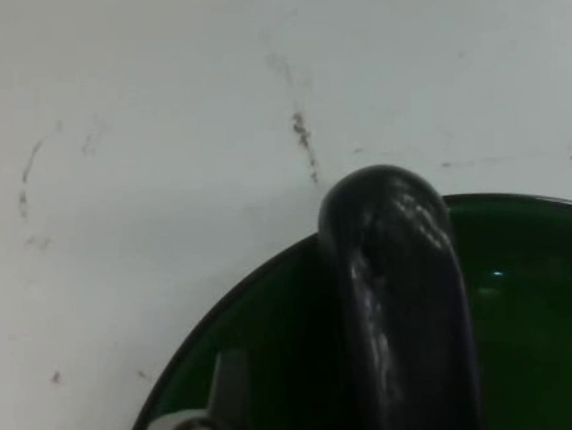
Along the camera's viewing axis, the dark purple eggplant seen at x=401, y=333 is 21 cm out.
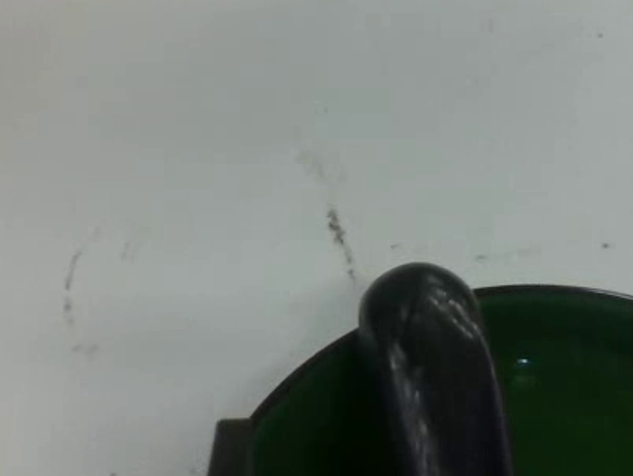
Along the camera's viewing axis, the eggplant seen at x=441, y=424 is 28 cm out.
